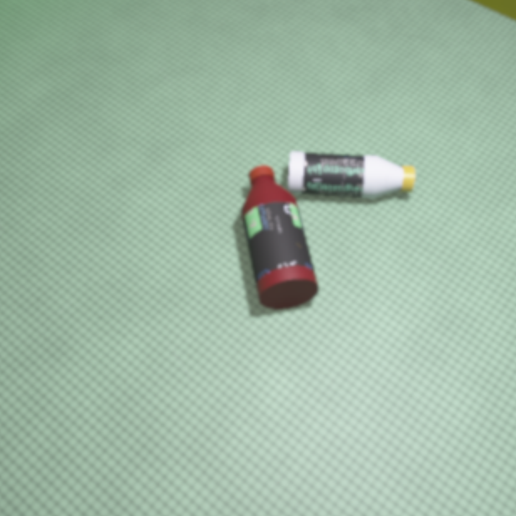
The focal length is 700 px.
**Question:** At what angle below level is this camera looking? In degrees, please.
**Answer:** About 59 degrees

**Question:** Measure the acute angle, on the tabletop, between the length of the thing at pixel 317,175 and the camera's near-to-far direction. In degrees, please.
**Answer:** About 84 degrees

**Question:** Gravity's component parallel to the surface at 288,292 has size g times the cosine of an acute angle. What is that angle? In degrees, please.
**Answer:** About 0 degrees

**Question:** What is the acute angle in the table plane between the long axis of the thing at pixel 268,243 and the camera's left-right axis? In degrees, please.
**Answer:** About 80 degrees

